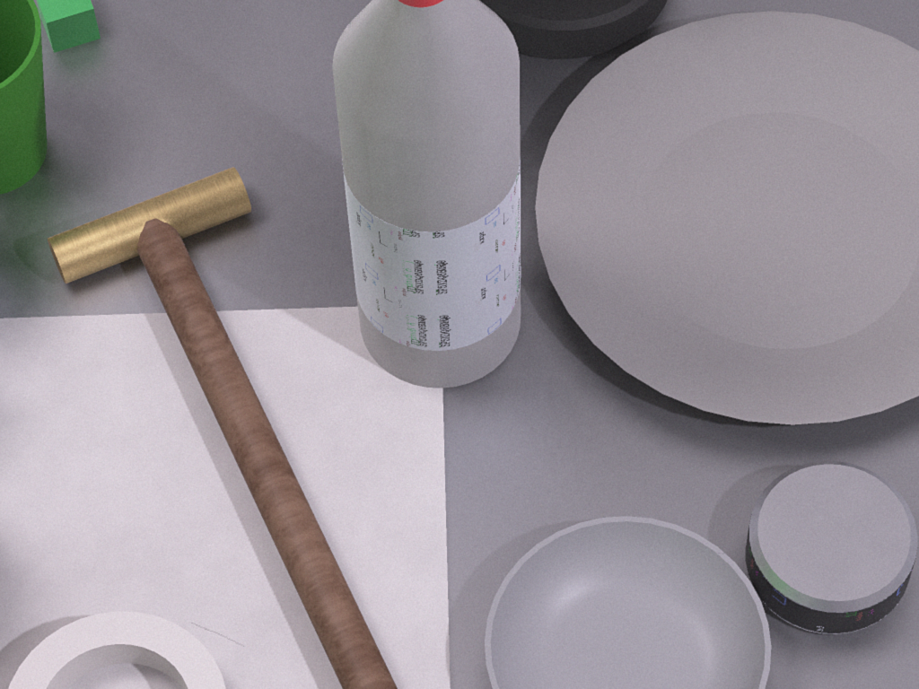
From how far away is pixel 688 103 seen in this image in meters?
1.51

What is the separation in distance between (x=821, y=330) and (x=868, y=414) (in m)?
0.07

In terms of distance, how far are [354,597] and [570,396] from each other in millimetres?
168

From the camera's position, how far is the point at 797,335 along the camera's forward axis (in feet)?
4.73

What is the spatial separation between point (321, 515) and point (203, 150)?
244mm

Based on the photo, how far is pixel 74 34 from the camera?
1.55 meters

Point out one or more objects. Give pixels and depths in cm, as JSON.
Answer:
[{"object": "plate", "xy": [746, 216], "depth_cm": 148.0}, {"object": "block", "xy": [68, 22], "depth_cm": 153.5}]

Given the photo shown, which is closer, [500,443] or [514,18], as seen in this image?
[500,443]

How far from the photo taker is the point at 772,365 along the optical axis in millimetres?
1427

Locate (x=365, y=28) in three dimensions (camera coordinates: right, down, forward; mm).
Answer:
(-43, -145, 1225)

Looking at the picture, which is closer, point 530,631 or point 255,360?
point 530,631

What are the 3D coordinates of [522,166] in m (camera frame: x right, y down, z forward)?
(0.036, -0.100, 1.505)

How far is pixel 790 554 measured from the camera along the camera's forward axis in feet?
4.40

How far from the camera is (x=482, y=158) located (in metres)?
1.26

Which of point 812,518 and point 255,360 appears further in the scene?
point 255,360

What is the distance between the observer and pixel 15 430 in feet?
4.68

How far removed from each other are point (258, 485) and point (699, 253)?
28.0cm

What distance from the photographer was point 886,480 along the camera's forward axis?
1400 mm
